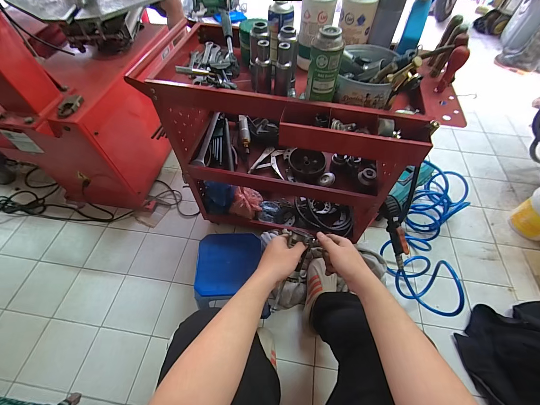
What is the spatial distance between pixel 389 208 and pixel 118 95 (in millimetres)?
1334

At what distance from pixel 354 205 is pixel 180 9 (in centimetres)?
188.9

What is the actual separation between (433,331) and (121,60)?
1738 millimetres

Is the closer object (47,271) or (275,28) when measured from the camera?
(275,28)

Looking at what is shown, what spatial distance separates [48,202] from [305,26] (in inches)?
57.67

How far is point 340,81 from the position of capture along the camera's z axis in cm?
58.5

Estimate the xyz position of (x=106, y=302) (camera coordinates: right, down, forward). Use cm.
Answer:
(-65.7, 40.0, 99.8)

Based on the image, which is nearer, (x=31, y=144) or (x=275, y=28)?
(x=275, y=28)

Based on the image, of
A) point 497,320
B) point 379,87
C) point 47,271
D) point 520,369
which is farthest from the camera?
point 47,271

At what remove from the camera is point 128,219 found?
4.050ft

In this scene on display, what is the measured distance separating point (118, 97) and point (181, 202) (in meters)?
0.604

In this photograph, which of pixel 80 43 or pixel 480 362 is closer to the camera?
pixel 480 362

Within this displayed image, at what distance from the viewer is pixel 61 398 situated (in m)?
0.832

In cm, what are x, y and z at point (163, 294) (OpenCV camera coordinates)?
(-43.7, 37.9, 102.3)

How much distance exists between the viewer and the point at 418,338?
1.274 feet

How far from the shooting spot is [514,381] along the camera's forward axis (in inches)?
33.30

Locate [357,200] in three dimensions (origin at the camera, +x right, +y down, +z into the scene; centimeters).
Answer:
(39.2, -0.9, 111.7)

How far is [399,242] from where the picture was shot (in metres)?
0.846

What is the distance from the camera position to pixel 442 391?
337mm

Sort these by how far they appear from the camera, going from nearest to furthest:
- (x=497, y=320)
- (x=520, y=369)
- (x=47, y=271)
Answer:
(x=520, y=369)
(x=497, y=320)
(x=47, y=271)

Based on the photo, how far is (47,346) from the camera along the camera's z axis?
918 millimetres

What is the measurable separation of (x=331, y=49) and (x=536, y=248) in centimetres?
147.7

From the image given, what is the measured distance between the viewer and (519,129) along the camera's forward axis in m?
1.667
